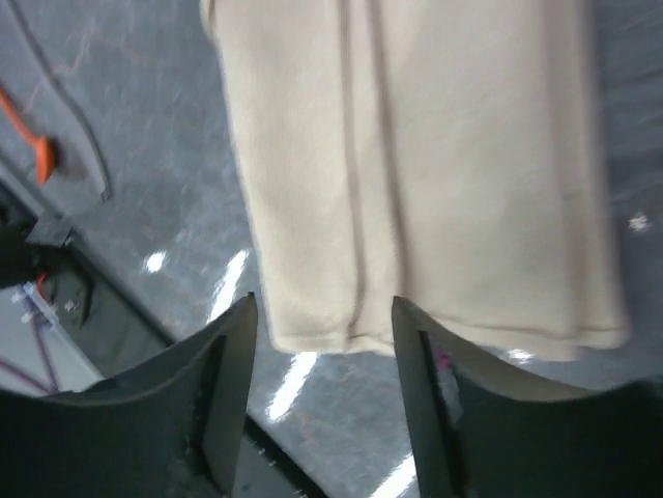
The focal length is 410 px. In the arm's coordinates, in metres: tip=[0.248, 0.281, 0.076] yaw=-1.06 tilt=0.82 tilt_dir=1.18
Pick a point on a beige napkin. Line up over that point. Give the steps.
Beige napkin: pixel (415, 135)
Spot straight below the gripper: (388, 269)
Gap right in the picture ≈ 0.006 m
Gap up in the picture ≈ 0.061 m
Picture right, in the arm's axes = (cos(yaw), sin(yaw)) = (cos(-1.06), sin(-1.06)) = (0.489, -0.872)
Picture up, in the arm's axes = (-sin(yaw), cos(yaw)) = (0.872, 0.489)
Move = gap right × picture right + gap up × picture up = 0.006 × (0.489, -0.872) + 0.061 × (0.872, 0.489) = (0.056, 0.025) m
Target = tip + move = (0.248, 0.281) + (0.056, 0.025) = (0.304, 0.306) m
Distance to move = √(0.056² + 0.025²) = 0.061 m
Lined up to begin with (within 0.02 m)? 0.061 ≥ 0.02, so no
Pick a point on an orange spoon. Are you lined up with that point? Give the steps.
Orange spoon: pixel (45, 149)
Spot straight below the gripper: (388, 269)
Gap right in the picture ≈ -0.331 m
Gap up in the picture ≈ 0.055 m
Picture right, in the arm's axes = (cos(yaw), sin(yaw)) = (cos(-1.06), sin(-1.06)) = (0.489, -0.872)
Picture up, in the arm's axes = (-sin(yaw), cos(yaw)) = (0.872, 0.489)
Move = gap right × picture right + gap up × picture up = -0.331 × (0.489, -0.872) + 0.055 × (0.872, 0.489) = (-0.114, 0.316) m
Target = tip + move = (0.248, 0.281) + (-0.114, 0.316) = (0.134, 0.597) m
Distance to move = √((-0.114)² + 0.316²) = 0.336 m
Lined up (within 0.02 m)? 0.336 ≥ 0.02, so no
